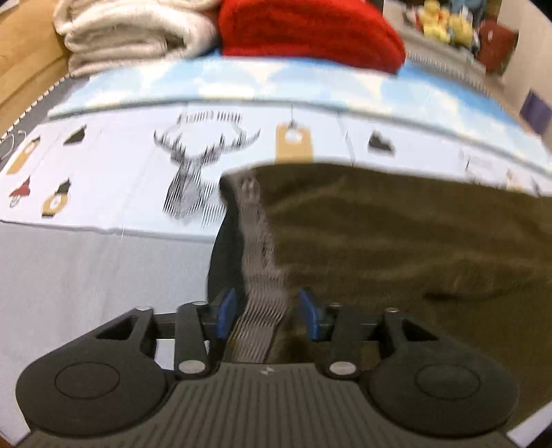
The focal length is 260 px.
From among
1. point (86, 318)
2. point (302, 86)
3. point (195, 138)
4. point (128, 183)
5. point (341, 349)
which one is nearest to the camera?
point (341, 349)

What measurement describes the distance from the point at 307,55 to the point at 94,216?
696 mm

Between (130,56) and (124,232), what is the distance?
2.159ft

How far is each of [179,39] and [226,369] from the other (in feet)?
2.598

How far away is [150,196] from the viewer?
0.319 meters

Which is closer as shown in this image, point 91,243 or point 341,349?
point 341,349

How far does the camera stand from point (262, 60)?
614 millimetres

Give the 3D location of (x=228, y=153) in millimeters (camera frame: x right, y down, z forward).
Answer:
(-62, -118, 375)

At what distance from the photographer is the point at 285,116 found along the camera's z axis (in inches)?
17.66

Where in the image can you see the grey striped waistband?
(262, 275)

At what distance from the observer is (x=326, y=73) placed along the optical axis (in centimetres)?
59.1

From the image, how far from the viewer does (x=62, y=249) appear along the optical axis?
0.854 feet

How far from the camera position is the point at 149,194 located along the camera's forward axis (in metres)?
0.321

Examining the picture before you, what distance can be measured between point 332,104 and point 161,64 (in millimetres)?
495

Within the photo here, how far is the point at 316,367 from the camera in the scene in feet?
0.201

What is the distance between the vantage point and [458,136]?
503 mm

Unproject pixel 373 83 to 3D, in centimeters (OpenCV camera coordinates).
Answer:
(29.0, -41.4, 59.0)

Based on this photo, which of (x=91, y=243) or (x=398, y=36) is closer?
(x=91, y=243)

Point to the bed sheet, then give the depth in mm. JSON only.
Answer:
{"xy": [103, 275], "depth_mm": 250}
